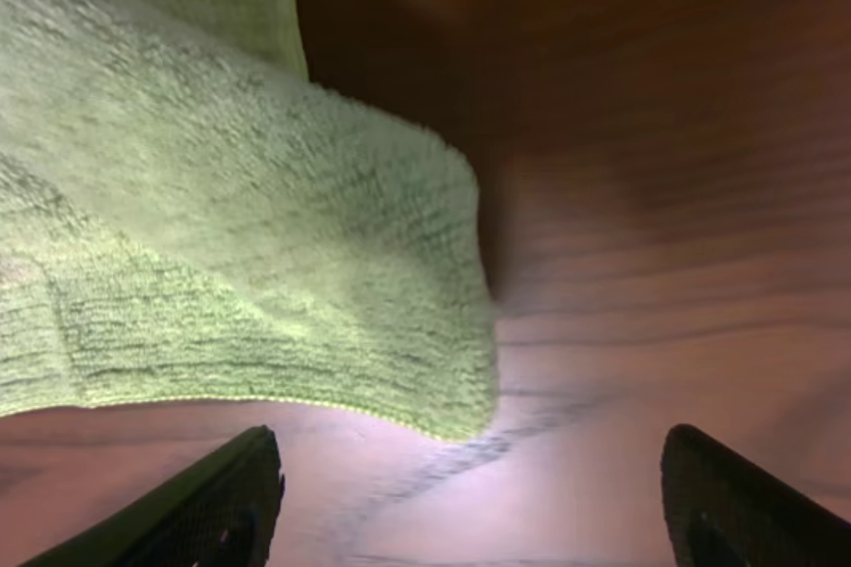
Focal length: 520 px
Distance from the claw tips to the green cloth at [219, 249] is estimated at 68 mm.
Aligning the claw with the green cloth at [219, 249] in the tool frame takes 52 mm to the left and 31 mm up.
